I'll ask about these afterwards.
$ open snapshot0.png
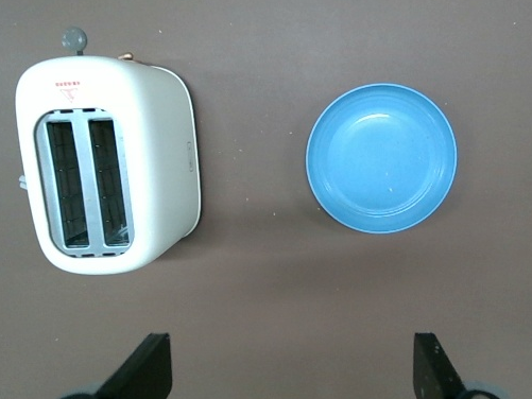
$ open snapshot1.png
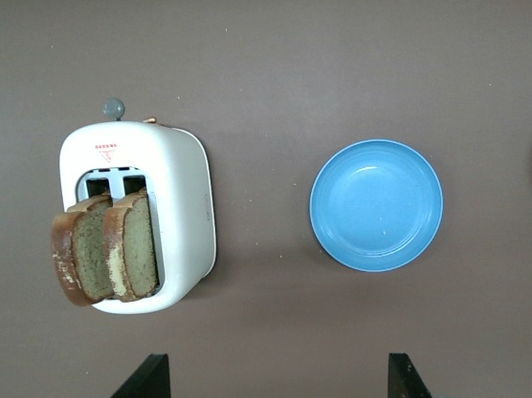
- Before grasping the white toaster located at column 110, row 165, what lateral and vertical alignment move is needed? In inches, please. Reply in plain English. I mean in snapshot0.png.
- Aiming the tool tip at the white toaster located at column 110, row 165 without moving forward requires 8.2 inches left and 2.4 inches up.
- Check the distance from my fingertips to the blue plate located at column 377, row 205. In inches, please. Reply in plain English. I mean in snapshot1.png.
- The Euclidean distance from the gripper fingertips to the blue plate located at column 377, row 205 is 16.8 inches.
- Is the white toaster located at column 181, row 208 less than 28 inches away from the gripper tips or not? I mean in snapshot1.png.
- yes
